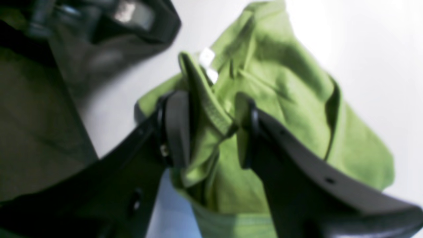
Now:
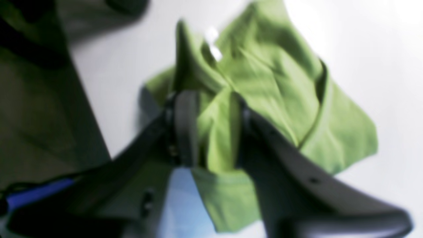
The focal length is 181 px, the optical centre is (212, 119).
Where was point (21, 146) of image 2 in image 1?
[30, 143]
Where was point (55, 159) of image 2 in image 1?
[63, 156]
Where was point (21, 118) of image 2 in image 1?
[28, 117]
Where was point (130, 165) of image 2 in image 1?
on the gripper
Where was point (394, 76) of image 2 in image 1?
[411, 84]
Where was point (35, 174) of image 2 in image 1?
[45, 170]
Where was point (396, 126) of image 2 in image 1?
[410, 139]
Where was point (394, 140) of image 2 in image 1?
[407, 154]
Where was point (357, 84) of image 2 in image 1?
[370, 94]
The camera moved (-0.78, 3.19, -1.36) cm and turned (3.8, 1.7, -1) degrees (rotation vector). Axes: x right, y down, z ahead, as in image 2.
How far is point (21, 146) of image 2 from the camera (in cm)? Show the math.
Same point in image 1: (30, 143)
Lens distortion: small
Corrected for the turn = (30, 143) rotated by (-3.8, -1.7, 1) degrees = (16, 153)
Parallax in y = 153 - 146 = 7 px, too small to triangulate
Estimated depth ≈ 85.0 cm
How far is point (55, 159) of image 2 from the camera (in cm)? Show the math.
Same point in image 1: (63, 156)
Lens distortion: small
Corrected for the turn = (63, 156) rotated by (-3.8, -1.7, 1) degrees = (51, 167)
Parallax in y = 167 - 159 = 8 px, too small to triangulate
Estimated depth ≈ 86.1 cm
